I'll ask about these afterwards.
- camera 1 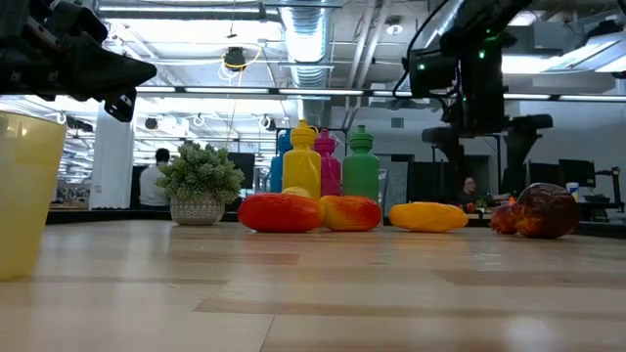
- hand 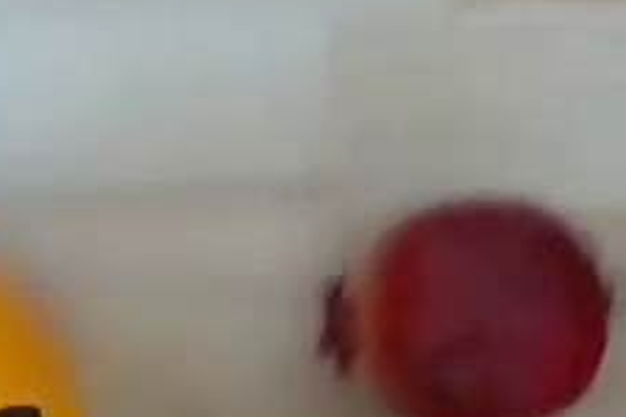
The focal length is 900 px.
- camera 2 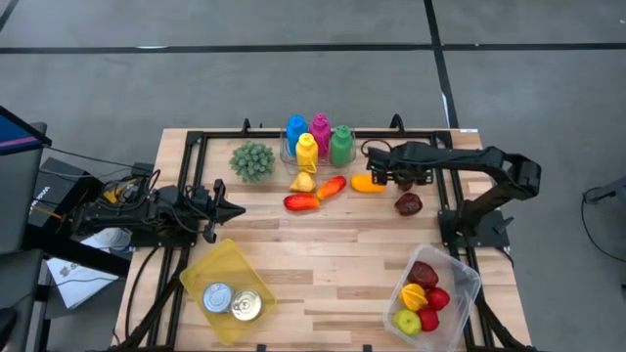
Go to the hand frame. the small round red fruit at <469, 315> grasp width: 45 mm
